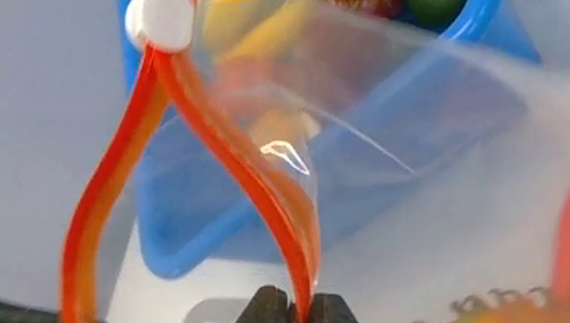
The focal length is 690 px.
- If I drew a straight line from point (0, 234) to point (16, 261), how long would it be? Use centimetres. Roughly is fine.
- roughly 3 cm
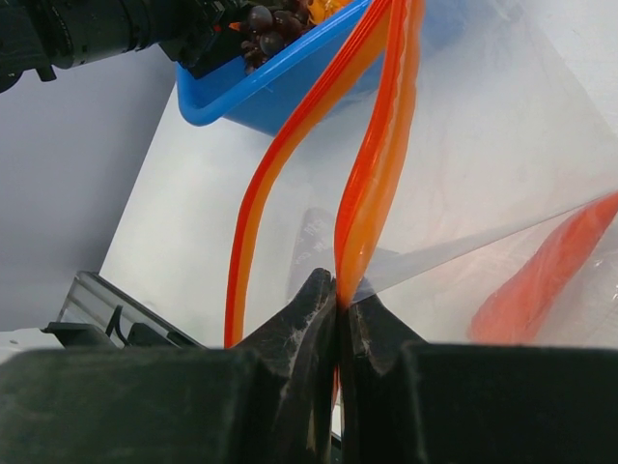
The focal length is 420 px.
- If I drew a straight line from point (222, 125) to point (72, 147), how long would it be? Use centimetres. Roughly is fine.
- roughly 24 cm
